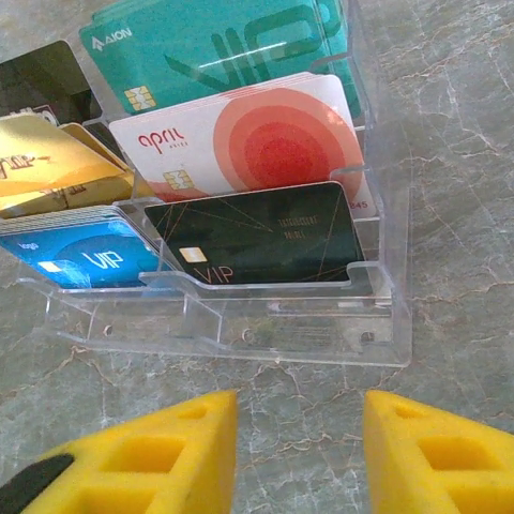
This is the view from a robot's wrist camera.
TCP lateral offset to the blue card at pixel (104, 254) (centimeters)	9 left
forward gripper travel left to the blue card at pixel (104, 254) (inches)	4
